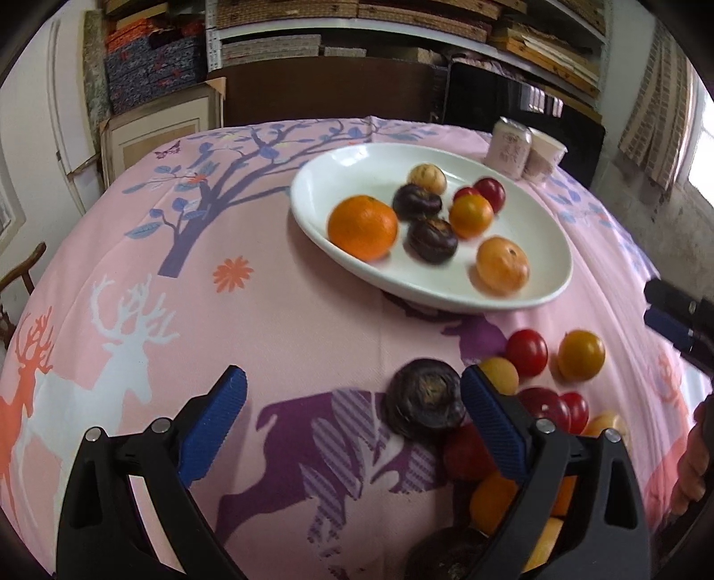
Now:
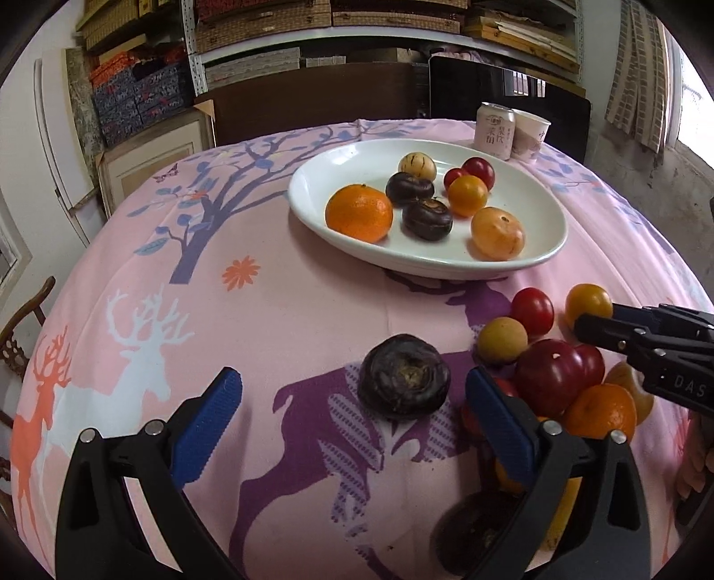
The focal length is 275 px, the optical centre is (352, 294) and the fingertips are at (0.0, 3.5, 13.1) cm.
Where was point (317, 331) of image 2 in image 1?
[306, 349]
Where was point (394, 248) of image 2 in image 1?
[395, 271]
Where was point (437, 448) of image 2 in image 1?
[416, 481]
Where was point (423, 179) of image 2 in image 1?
[432, 194]
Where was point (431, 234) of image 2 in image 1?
[435, 257]
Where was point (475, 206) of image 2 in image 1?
[481, 228]
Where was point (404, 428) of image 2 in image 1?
[385, 459]
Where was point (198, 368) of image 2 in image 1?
[182, 373]
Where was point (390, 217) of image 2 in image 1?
[394, 235]
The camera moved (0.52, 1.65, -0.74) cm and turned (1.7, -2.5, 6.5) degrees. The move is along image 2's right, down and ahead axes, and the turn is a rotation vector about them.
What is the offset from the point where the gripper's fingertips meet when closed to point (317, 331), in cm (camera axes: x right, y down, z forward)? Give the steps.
Match in image 1: (306, 349)
Lens distortion: small
Corrected for the turn = (306, 349) rotated by (-1.7, 2.5, -6.5) degrees = (325, 361)
Parallax in y = 361 - 331 = 30 px
Pixels from centre = 361 - 294 = 67 px
Depth = (focal length × move down - pixels from centre × move ahead) / parallax = (275 × 1.65 - 67 × (-0.74)) / 30 = (453.75 - (-49.58)) / 30 = 503.33 / 30 = 16.8 cm
Right of the camera = (x - centre x) × depth / focal length = (317 - 352) × 16.8 / 275 = -2.1 cm
Down from the camera = (y - centre y) × depth / focal length = (331 - 294) × 16.8 / 275 = 2.3 cm
From the fingertips = (right, down, depth) - fingertips = (-2.1, 2.3, 16.8) - (0.0, 3.5, 13.1) = (-2.1, -1.2, 3.7) cm
Between the fingers? no
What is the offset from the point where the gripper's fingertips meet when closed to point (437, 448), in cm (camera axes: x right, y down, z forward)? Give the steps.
Match in image 1: (416, 481)
Lens distortion: too large to triangulate
Depth ≈ 11.2 cm
Right of the camera ≈ 4.1 cm
Down from the camera ≈ 7.4 cm
From the fingertips = (right, down, depth) - fingertips = (4.1, 7.4, 11.2) - (0.0, 3.5, 13.1) = (4.1, 3.9, -1.9) cm
Between the fingers? no
